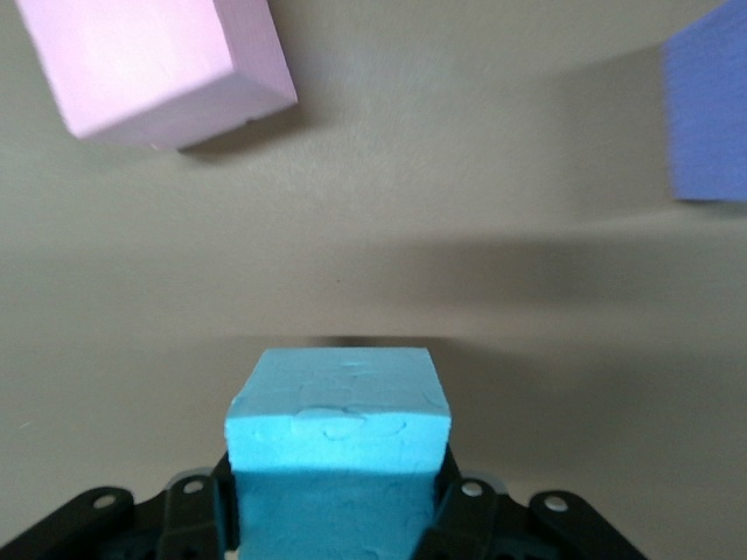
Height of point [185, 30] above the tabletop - 0.063 metres
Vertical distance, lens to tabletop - 0.206 metres
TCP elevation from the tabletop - 0.060 metres
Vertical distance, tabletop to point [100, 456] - 0.000 metres
